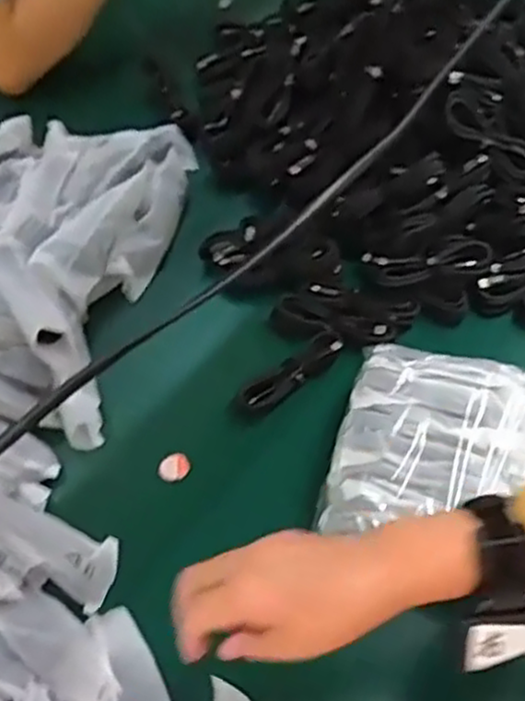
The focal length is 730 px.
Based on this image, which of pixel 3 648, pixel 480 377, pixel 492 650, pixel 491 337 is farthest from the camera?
pixel 491 337

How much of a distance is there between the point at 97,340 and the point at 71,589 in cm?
24.9

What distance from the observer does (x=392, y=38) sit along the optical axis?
0.763 m

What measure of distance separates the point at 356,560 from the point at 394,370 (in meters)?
0.260

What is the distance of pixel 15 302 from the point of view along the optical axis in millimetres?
664

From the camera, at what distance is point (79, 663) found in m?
0.520

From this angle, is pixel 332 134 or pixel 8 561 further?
pixel 332 134

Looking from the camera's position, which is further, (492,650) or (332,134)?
(332,134)

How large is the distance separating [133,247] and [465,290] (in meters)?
0.315

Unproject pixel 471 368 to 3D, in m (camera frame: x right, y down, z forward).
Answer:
(0.173, 0.016, 0.603)

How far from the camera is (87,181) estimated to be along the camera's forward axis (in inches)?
30.99

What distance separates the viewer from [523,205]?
0.717m

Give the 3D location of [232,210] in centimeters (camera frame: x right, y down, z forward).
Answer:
(-2.7, -13.6, 81.8)

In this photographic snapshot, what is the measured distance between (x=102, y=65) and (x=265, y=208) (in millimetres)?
309

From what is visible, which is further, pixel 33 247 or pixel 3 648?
pixel 33 247

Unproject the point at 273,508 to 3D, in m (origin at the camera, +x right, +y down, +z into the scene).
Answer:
(0.009, 0.138, 0.624)

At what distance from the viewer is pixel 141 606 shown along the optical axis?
567 mm

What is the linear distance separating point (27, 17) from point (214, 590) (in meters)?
0.638

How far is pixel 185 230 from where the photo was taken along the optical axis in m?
0.807

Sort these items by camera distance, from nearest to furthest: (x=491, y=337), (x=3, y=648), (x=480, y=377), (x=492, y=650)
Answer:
(x=492, y=650) → (x=3, y=648) → (x=480, y=377) → (x=491, y=337)

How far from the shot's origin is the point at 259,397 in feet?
2.187

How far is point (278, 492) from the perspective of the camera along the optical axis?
63.0cm

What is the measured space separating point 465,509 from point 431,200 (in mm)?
413
